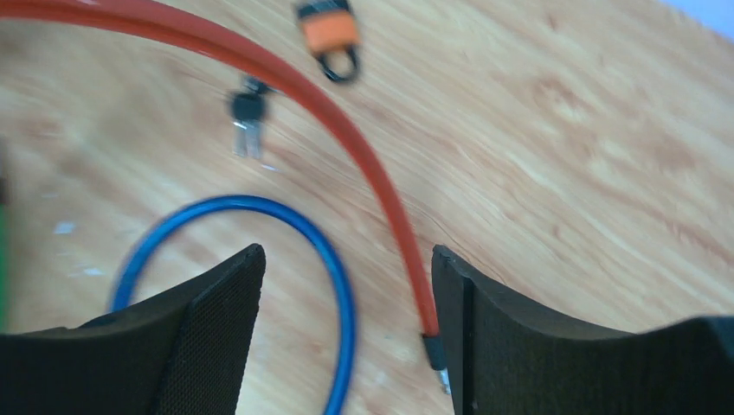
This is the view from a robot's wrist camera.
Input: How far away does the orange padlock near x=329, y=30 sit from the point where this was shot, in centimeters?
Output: 30.5cm.
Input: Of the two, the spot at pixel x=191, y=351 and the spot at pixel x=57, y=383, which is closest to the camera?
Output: The closer one is the spot at pixel x=57, y=383.
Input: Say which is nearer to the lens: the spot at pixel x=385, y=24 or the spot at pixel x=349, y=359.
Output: Closer: the spot at pixel x=349, y=359
